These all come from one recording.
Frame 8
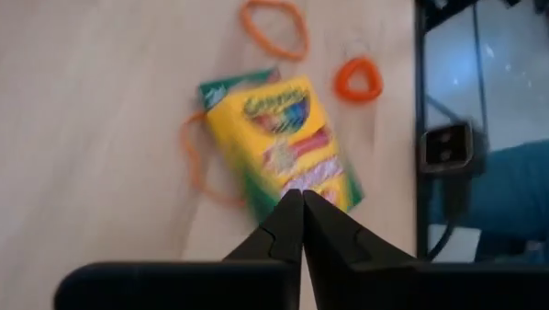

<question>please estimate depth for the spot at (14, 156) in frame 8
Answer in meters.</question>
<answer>0.14</answer>
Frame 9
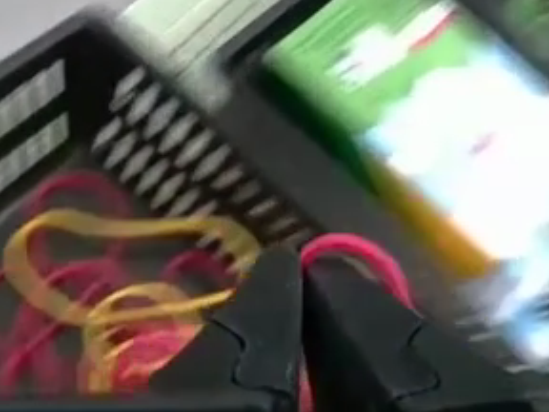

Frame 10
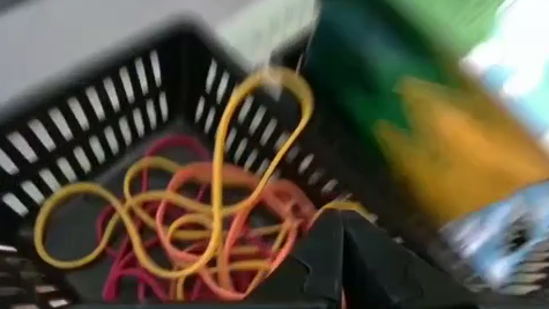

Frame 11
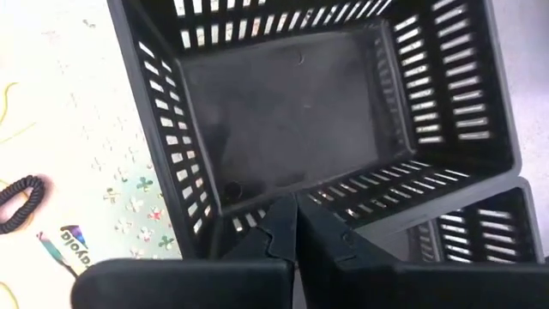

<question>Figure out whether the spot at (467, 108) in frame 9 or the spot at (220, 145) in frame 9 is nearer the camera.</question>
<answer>spot at (220, 145) in frame 9</answer>
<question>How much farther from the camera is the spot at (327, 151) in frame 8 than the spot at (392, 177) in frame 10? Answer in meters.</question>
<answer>0.04</answer>
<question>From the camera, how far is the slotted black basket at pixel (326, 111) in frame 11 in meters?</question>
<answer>0.16</answer>
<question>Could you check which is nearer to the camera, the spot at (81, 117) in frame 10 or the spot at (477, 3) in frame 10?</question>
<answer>spot at (477, 3) in frame 10</answer>
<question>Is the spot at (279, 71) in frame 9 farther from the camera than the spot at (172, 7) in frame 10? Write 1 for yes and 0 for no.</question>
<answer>0</answer>
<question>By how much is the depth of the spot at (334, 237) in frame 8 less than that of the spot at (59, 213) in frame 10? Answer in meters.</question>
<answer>0.09</answer>
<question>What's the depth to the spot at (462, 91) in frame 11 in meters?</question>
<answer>0.14</answer>
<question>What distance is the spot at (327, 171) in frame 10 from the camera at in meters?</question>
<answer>0.15</answer>
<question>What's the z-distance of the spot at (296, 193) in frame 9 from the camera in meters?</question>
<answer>0.18</answer>
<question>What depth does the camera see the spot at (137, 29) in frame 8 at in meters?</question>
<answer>0.18</answer>
